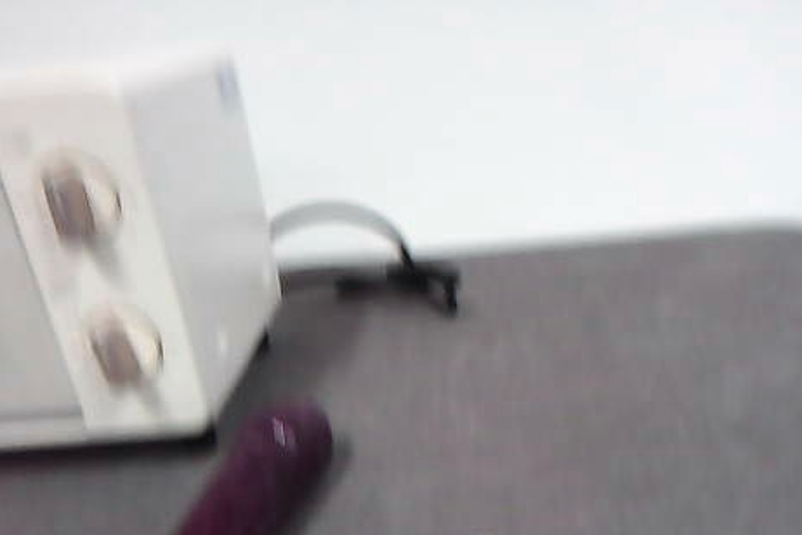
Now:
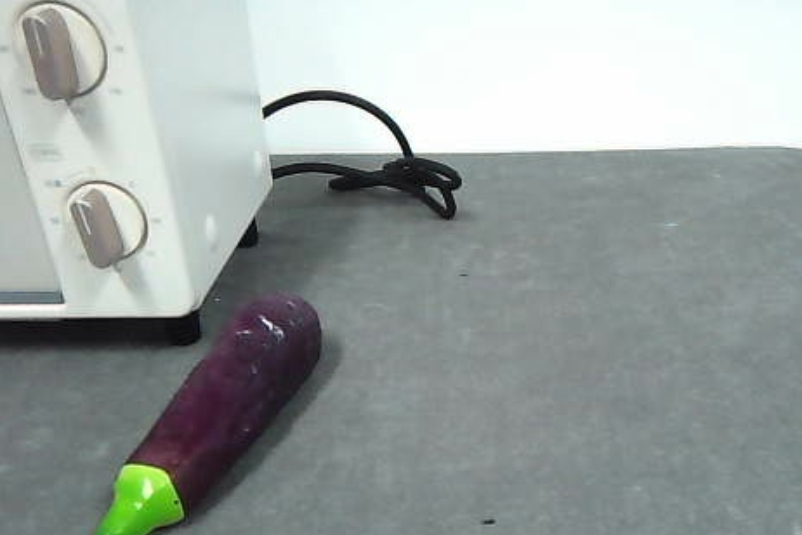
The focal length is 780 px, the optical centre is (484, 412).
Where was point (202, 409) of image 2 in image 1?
[218, 517]
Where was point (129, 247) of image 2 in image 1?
[144, 367]
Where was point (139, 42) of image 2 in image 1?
[152, 180]
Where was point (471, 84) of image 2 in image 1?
[466, 187]
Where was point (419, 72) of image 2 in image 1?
[417, 179]
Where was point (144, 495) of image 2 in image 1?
out of view
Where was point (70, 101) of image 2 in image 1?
[86, 241]
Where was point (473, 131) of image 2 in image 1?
[471, 229]
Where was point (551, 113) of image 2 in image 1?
[544, 208]
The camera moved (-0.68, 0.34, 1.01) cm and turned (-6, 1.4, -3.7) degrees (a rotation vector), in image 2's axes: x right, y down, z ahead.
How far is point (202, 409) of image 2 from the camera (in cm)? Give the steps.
In image 1: (218, 517)
Lens distortion: small
With the camera's turn undone = (218, 517) rotated by (6, -1.4, 3.7) degrees = (195, 417)
Shift in y = 417 − 409 = 8 px, too small to triangulate
Depth ≈ 32.4 cm
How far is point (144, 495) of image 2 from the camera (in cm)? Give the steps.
In image 1: out of view, so can't triangulate
Depth ≈ 29.5 cm
